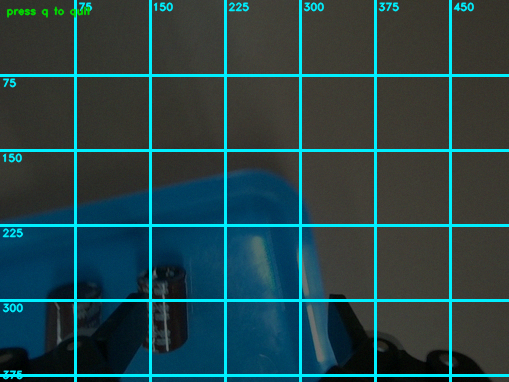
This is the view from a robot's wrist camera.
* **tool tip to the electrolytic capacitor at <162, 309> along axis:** 1.3 cm
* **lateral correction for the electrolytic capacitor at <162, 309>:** left
